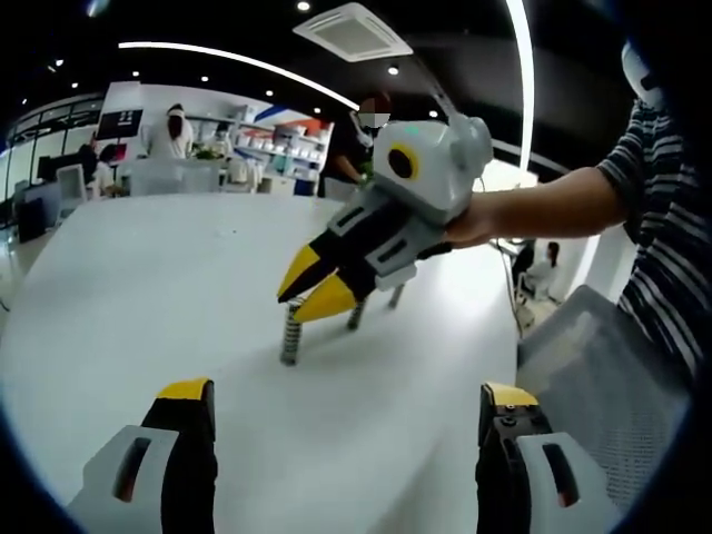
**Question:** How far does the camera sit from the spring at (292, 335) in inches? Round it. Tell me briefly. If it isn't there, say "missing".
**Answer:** Roughly 8 inches from the viewpoint.

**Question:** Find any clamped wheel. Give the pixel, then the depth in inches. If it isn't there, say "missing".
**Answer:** missing

